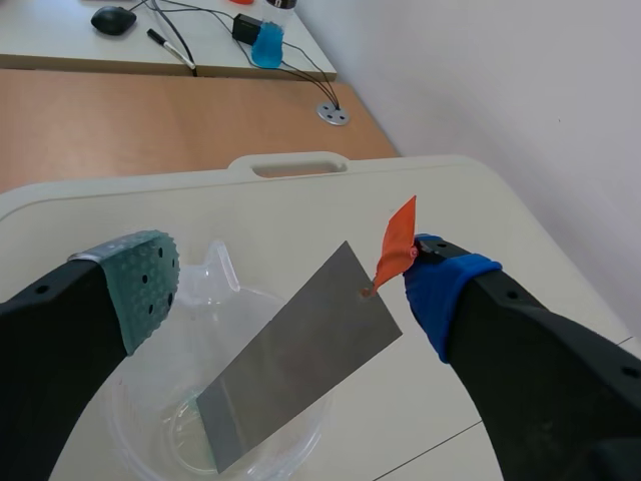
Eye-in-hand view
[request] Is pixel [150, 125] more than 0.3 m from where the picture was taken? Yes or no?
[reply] Yes.
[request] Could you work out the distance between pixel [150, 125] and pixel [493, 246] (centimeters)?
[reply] 56.4
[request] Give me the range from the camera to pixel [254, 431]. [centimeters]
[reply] 18.8
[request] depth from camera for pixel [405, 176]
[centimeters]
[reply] 42.7
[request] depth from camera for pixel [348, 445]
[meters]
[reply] 0.250
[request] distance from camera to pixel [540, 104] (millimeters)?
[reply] 560
